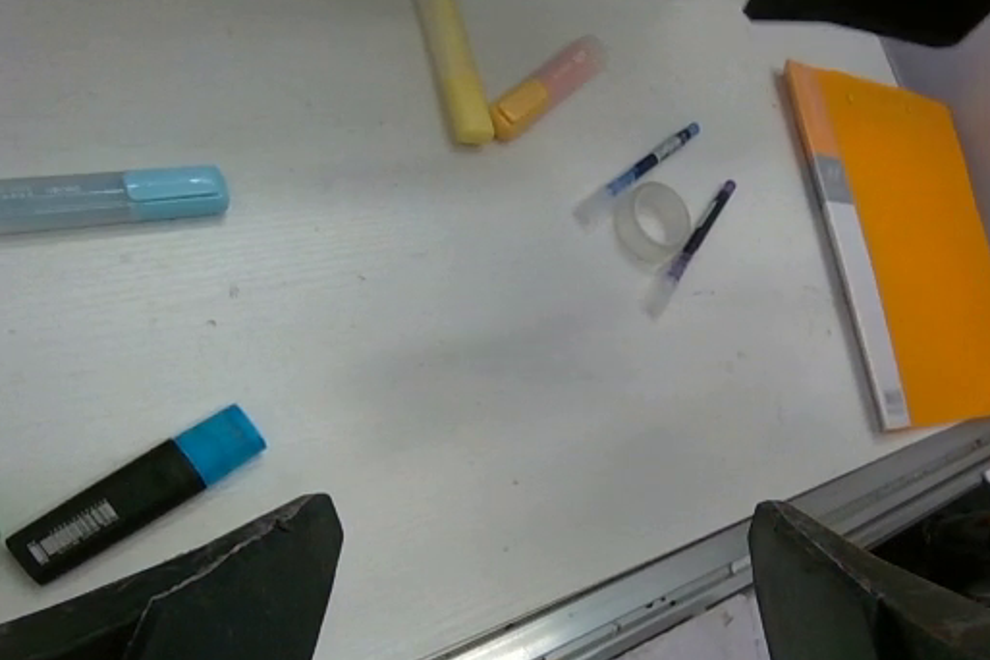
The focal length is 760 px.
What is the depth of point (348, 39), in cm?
43.8
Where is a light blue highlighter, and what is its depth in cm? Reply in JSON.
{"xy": [101, 195], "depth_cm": 34.1}
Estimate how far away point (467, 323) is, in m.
0.44
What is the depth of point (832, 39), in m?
0.69
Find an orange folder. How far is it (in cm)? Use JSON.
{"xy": [921, 249], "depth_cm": 66.3}
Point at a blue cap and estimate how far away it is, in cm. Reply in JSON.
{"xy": [220, 444], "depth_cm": 34.1}
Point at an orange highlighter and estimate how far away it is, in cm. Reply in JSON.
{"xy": [545, 83], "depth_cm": 48.5}
